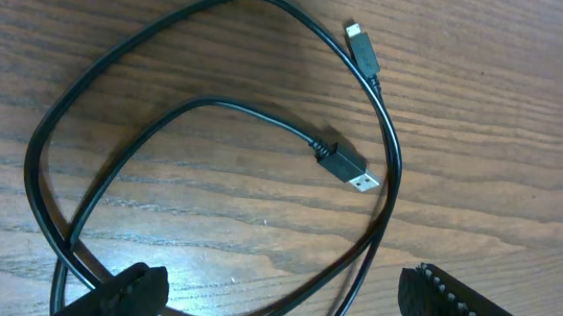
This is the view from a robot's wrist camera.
* **point (111,226) range from camera:** 13.9 cm
* **camera range to point (530,114):** 24.2 cm
* **camera-nearest of point (508,6) and point (167,20):** point (167,20)
* **est. distance point (111,226) to point (327,144):** 10.6 cm
* **further back: point (327,144) or point (475,162):** point (475,162)
* **viewer distance to point (407,262):** 20.6 cm
* **measured distance point (508,6) to point (167,20):** 21.8 cm
